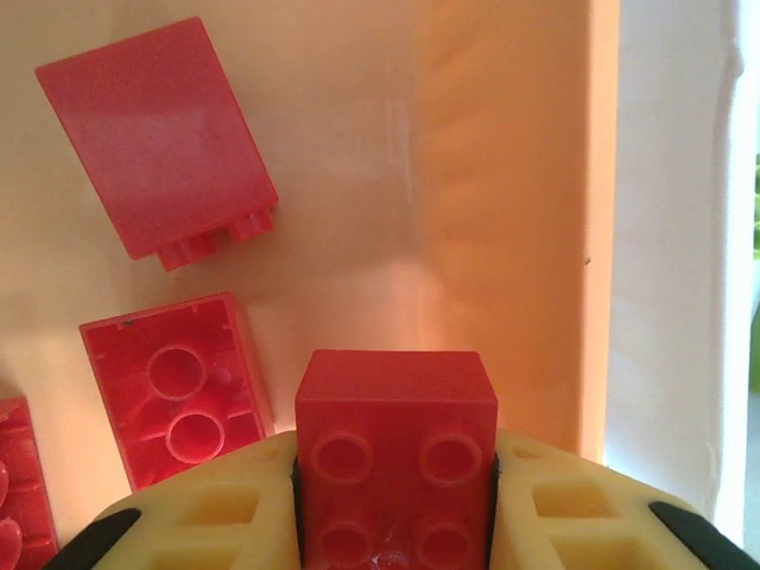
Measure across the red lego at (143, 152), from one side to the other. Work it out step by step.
Real size: about 3.2 cm
Opposite edges: (89, 176), (240, 111)
Size in the image = sqrt((240 - 89)^2 + (176 - 111)^2) = 164 px
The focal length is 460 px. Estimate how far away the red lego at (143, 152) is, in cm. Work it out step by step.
Distance = focal length * real size / size in the image = 460 * 3.2 / 164 = 9.0 cm
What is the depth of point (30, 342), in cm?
11.7
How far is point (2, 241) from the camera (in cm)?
11.3
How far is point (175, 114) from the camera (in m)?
0.090
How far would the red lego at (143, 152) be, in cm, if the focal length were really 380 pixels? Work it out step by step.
Distance = focal length * real size / size in the image = 380 * 3.2 / 164 = 7.4 cm
